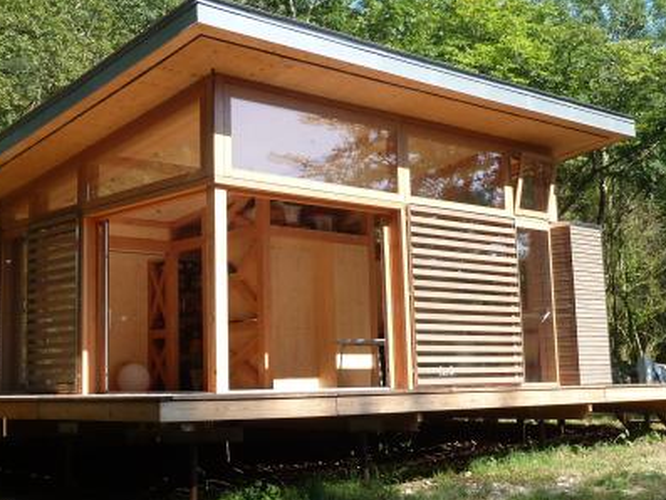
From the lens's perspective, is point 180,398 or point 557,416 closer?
point 180,398

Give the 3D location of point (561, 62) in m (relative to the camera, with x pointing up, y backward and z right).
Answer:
(3.88, -20.21, 4.67)

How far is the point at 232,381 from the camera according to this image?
10158 millimetres

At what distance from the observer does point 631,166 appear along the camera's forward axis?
21.6 metres

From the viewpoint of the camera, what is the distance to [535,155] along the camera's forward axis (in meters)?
9.98

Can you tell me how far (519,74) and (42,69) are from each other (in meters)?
10.4

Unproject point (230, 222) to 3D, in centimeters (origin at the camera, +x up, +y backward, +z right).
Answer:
(29, -1002, -108)

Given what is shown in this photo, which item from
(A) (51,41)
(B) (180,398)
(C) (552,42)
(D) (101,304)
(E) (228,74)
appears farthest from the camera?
(C) (552,42)

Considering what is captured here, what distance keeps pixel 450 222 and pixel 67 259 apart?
142 inches

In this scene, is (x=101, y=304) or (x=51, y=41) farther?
(x=51, y=41)

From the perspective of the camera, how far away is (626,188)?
2323 cm

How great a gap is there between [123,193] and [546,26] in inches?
595

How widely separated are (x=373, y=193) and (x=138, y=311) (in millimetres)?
3802

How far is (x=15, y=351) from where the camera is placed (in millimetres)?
9738

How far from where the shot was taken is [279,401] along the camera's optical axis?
21.0ft

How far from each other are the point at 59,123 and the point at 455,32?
1522 centimetres

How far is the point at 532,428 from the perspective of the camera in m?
12.0

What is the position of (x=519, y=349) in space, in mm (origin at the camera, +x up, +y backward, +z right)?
(-936, -9272, 1737)

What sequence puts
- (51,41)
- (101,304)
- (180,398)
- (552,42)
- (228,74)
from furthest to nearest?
(552,42) → (51,41) → (101,304) → (228,74) → (180,398)

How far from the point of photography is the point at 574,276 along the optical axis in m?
9.84

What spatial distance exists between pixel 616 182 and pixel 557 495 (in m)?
17.0

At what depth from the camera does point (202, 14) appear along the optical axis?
6.53m

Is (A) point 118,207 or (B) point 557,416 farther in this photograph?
(B) point 557,416
